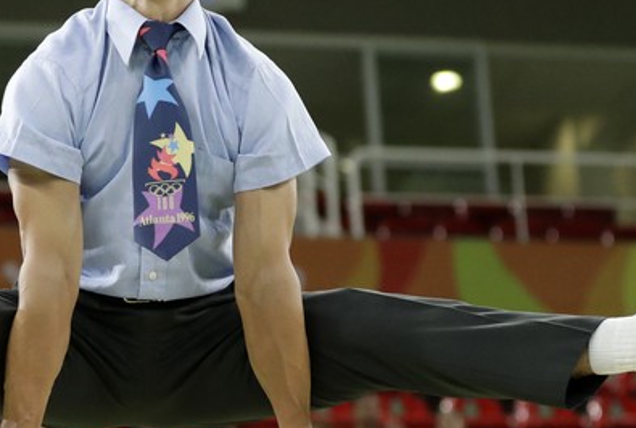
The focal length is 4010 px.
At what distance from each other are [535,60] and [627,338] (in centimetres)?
2620

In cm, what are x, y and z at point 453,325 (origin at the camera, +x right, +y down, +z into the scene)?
(22, 18, 659)

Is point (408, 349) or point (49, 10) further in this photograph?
point (49, 10)

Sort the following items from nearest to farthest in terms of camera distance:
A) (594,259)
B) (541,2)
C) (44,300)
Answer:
(44,300) < (594,259) < (541,2)

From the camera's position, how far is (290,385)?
6.64 m

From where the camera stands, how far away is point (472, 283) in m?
25.2

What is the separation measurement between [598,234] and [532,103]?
15.9 feet

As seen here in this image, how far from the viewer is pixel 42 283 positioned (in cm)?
646

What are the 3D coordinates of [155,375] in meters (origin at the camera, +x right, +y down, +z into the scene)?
(-0.28, 0.28, 6.85)

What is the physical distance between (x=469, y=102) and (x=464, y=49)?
16.4 inches

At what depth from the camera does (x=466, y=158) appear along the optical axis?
26.8 metres

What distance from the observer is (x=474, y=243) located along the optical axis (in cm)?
2544

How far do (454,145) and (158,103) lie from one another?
2629 centimetres

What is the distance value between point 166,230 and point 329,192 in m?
18.6

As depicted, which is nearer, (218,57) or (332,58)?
(218,57)

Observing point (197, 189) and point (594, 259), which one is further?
point (594, 259)

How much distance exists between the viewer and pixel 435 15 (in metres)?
30.9

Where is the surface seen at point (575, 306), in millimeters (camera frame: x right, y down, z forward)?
(1632, 587, 25504)

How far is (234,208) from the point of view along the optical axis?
6857 millimetres

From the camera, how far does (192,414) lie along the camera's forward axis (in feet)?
23.0

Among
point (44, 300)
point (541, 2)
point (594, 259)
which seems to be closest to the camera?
point (44, 300)

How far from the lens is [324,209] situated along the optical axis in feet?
94.6

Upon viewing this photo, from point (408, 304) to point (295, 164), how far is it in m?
0.32
